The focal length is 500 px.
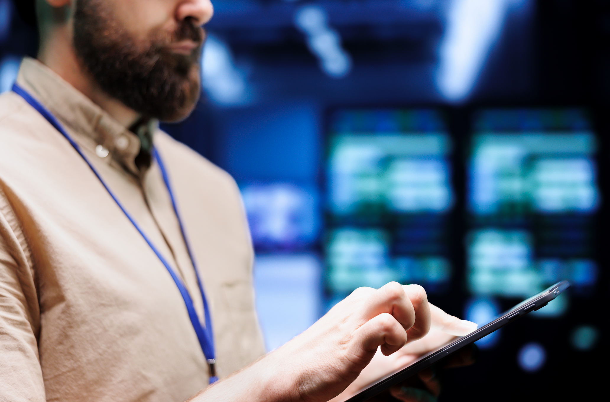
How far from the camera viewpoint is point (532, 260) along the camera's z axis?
7.38 feet

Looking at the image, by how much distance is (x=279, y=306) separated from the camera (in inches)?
112

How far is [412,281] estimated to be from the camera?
2289 mm

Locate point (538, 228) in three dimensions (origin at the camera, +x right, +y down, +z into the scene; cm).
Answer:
(105, 13, 226)

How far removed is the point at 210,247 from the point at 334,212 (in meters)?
1.40

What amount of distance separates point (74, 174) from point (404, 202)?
1.76 metres

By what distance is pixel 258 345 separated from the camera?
0.97 meters

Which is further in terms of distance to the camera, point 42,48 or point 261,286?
point 261,286

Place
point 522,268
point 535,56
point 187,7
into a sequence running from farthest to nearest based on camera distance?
point 535,56 → point 522,268 → point 187,7

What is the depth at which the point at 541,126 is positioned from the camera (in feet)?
7.48

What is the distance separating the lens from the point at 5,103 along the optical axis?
0.76 m

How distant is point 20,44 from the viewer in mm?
2764

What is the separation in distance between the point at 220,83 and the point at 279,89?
0.38 metres

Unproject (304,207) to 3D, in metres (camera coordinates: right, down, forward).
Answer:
(0.00, 0.04, 2.84)

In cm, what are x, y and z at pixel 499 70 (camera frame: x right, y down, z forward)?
(111, -74, 286)

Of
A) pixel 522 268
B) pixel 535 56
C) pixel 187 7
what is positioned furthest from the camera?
pixel 535 56

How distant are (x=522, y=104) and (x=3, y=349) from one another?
2261mm

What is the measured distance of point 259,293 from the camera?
2824 mm

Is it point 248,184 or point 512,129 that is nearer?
point 512,129

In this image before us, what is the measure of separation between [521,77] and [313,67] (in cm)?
119

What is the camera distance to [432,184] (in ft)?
7.60

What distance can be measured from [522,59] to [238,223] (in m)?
2.29

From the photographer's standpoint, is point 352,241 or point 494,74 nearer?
point 352,241
